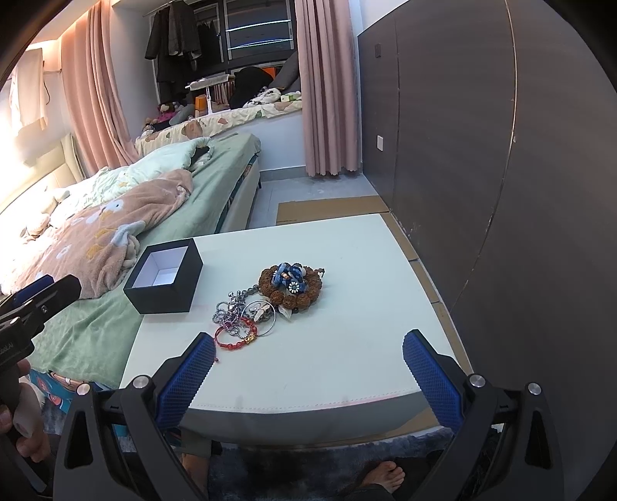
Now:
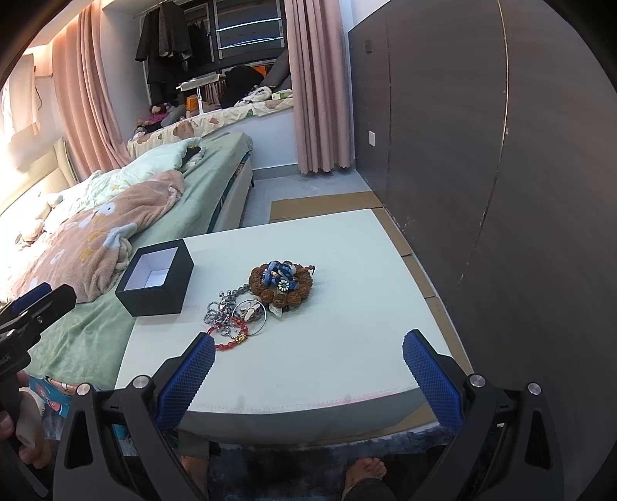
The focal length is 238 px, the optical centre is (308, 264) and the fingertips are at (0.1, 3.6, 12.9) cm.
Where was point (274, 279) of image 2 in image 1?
[285, 280]
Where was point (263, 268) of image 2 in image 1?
[273, 269]
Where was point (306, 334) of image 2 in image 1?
[314, 336]
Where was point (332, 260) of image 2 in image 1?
[340, 263]
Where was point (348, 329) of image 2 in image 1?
[355, 332]
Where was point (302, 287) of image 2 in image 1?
[312, 289]
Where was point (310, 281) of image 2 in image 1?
[320, 284]
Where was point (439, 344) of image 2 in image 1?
[440, 345]
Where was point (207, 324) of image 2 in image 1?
[216, 323]
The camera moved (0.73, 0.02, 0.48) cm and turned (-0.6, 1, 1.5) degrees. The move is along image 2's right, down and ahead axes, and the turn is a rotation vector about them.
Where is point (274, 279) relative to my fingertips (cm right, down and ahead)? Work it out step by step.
Match in image 1: (285, 280)
Lens distortion: small
With the camera's turn undone = (285, 280) rotated by (0.6, -1, -1.5) degrees = (281, 278)
Shift in x = 281 - 274 = 7 px, too small to triangulate
Depth ~ 30.5 cm
Right of the camera = (x - centre x) * depth / focal length = (274 - 308) * 30.5 / 238 = -4.4 cm
Down from the camera = (y - centre y) * depth / focal length = (279 - 264) * 30.5 / 238 = 1.9 cm
Offset = (right, down, depth) - fingertips = (-4.4, 1.9, 30.5) - (0.1, 3.6, 12.9) = (-4.5, -1.7, 17.6) cm
If I closed now, would that point be between the fingertips? no
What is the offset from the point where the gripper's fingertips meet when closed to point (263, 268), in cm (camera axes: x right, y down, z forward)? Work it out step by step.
Match in image 1: (273, 269)
Lens distortion: small
With the camera's turn undone = (273, 269) rotated by (0.6, -1, -1.5) degrees = (269, 267)
Shift in x = 269 - 263 = 6 px, too small to triangulate
Depth ~ 34.0 cm
Right of the camera = (x - centre x) * depth / focal length = (263 - 308) * 34.0 / 238 = -6.4 cm
Down from the camera = (y - centre y) * depth / focal length = (268 - 264) * 34.0 / 238 = 0.6 cm
Offset = (right, down, depth) - fingertips = (-6.4, 0.6, 34.0) - (0.1, 3.6, 12.9) = (-6.5, -3.0, 21.1) cm
If I closed now, would that point be between the fingertips? no
